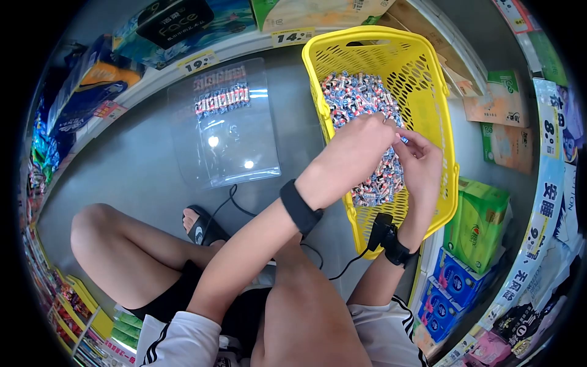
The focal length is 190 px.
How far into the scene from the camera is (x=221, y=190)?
53.9 centimetres

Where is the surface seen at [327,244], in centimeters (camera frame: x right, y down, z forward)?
(8.2, 18.9, 64.1)

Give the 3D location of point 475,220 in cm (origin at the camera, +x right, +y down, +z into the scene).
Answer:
(49.7, 8.6, 36.8)

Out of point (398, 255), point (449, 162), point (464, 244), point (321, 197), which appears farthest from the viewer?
point (464, 244)

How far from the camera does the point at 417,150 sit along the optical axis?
11.46 inches

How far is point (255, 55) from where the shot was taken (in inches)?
16.45

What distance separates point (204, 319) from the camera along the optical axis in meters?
0.17

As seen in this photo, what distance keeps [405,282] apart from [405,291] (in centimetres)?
9.0

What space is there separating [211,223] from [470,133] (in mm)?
909

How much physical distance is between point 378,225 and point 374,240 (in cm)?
3.6

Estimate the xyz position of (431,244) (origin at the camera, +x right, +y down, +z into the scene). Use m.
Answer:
(0.468, 0.195, 0.556)

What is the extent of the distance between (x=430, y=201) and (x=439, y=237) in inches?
18.82

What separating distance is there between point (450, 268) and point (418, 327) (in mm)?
465

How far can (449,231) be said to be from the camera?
1.670ft

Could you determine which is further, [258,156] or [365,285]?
[258,156]

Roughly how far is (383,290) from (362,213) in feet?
0.87

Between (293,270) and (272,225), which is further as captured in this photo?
(293,270)

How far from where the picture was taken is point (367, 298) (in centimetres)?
30.2

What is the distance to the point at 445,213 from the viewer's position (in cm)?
38.4

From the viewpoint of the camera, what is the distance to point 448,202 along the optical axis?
15.29 inches

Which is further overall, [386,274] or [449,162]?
[449,162]

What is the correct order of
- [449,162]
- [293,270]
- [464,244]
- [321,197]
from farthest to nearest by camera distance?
[464,244], [449,162], [293,270], [321,197]

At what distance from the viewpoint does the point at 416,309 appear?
26.69 inches
